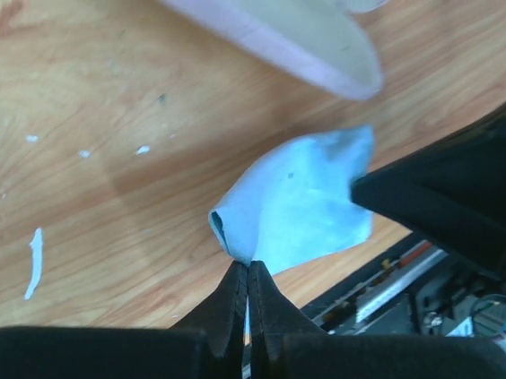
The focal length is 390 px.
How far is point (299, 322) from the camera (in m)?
0.087
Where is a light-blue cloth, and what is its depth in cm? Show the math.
Pixel: (299, 211)
Edges: (280, 145), (320, 257)
Size in the image = sqrt((320 - 280)**2 + (257 - 145)**2) = 119 px
True size ~ 6.7 cm
Depth = focal length * true size / size in the image = 390 * 6.7 / 119 = 22.0 cm
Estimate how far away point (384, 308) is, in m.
0.305
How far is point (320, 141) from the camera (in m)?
0.208
